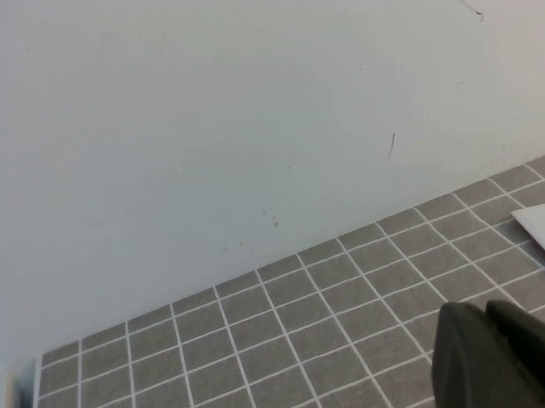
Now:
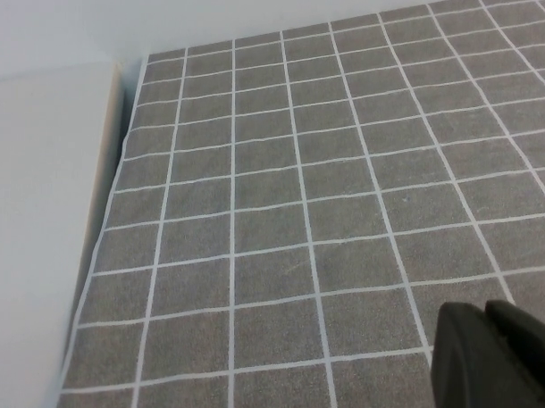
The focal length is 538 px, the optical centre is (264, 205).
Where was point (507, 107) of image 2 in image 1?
[385, 378]
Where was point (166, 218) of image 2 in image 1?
out of view
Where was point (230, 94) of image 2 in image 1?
[129, 398]
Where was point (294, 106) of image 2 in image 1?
[194, 406]
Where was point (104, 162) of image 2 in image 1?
out of view
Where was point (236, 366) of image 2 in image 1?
out of view
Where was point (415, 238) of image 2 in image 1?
out of view
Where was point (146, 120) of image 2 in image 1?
out of view
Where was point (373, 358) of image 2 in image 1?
out of view
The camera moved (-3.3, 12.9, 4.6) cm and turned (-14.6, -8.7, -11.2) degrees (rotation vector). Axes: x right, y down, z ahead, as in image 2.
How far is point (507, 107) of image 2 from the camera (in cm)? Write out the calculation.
Match in image 1: (385, 378)
Lens distortion: small
Corrected for the turn = (385, 378) rotated by (14.6, 8.7, 11.2) degrees = (442, 267)
Disparity in y = 267 − 107 = 160 px
Pixels from centre = 267 − 205 = 62 px
Depth = (focal length × move down − pixels from centre × move ahead) ÷ disparity = (538 × 12.9 − 62 × 4.6) ÷ 160 = (6940.2 − 285.2) ÷ 160 = 6655 ÷ 160 = 41.6 cm
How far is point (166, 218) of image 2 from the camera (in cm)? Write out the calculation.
Match in image 1: out of view, so can't triangulate
Depth ≈ 38.5 cm
